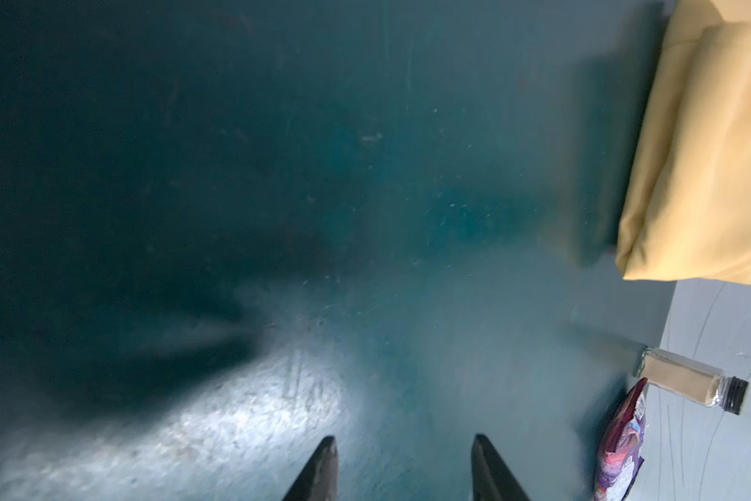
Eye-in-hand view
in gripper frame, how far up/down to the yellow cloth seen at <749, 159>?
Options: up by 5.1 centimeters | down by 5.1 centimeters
up by 5.1 centimeters

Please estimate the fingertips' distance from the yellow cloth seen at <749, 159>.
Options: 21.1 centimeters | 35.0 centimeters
35.0 centimeters

